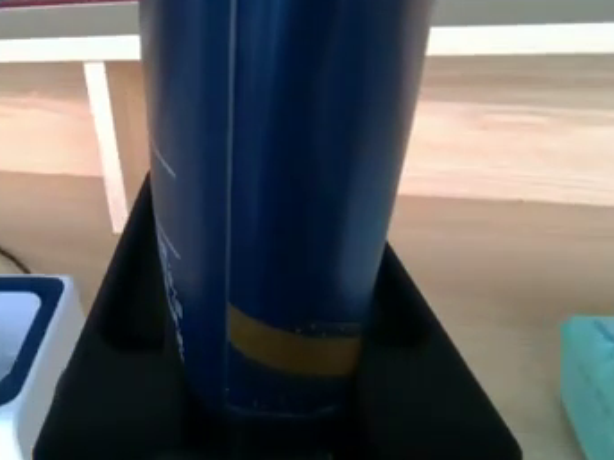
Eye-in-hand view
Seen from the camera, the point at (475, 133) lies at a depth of 52.4cm.
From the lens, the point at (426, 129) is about 53.1cm away.
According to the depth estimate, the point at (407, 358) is 8.2cm from the camera.
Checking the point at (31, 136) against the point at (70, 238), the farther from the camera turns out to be the point at (31, 136).
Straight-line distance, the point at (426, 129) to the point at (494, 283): 15.3cm.
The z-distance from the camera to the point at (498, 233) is 50.1cm.
